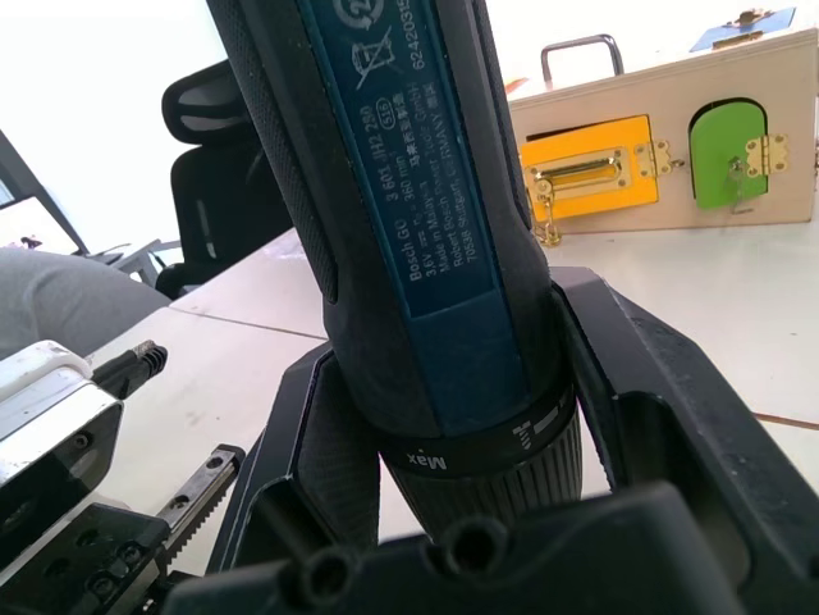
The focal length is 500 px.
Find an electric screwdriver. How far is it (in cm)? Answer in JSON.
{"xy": [376, 99], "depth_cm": 5.8}
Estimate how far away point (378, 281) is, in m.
0.063
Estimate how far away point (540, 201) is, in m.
0.434
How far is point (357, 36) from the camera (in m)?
0.056
